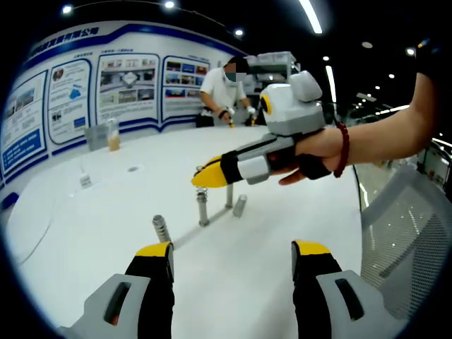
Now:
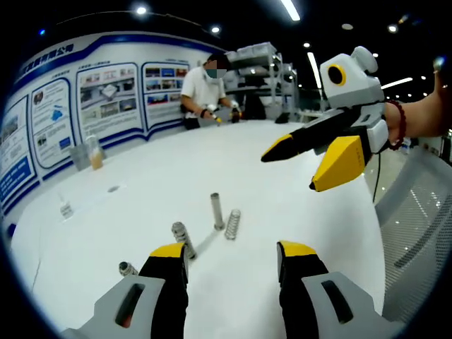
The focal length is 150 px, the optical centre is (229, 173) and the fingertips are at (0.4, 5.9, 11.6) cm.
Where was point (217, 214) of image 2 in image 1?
[228, 196]
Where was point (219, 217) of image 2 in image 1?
[230, 198]
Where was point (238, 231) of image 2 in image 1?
[243, 211]
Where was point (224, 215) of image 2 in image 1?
[234, 198]
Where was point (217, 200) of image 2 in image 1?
[230, 186]
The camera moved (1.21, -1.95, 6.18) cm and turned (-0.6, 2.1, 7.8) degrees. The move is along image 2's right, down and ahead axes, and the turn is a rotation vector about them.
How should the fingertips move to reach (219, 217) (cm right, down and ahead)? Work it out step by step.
Match in image 1: (230, 198)
Lens distortion: small
Without the rotation = (230, 198) rotated by (0.6, -2.1, -7.8) degrees = (228, 196)
Parallax in y = 196 - 217 = -21 px
Pixels from centre = 196 - 173 = 23 px
Depth = (focal length * move down - pixels from centre * move ahead) / parallax = (150 * (-1.95) - 23 * 6.18) / (-21) = (-292.5 - 142.14) / (-21) = -434.64 / (-21) = 20.7 cm
Right of the camera ~ -1.5 cm
Down from the camera ~ 6.3 cm
From the fingertips = (right, down, depth) - fingertips = (-1.5, 6.3, 20.7) - (0.4, 5.9, 11.6) = (-1.9, 0.4, 9.1) cm
Between the fingers? no
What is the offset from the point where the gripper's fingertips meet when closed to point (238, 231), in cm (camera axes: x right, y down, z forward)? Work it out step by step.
Match in image 1: (243, 211)
Lens distortion: small
Without the rotation = (243, 211) rotated by (0.6, -2.1, -7.8) degrees = (242, 207)
Parallax in y = 207 - 231 = -24 px
Pixels from centre = 207 - 173 = 34 px
Depth = (focal length * move down - pixels from centre * move ahead) / parallax = (150 * (-1.95) - 34 * 6.18) / (-24) = (-292.5 - 210.12) / (-24) = -502.62 / (-24) = 20.9 cm
Right of the camera ~ 1.3 cm
Down from the camera ~ 8.5 cm
From the fingertips = (right, down, depth) - fingertips = (1.3, 8.5, 20.9) - (0.4, 5.9, 11.6) = (0.9, 2.6, 9.3) cm
Between the fingers? no
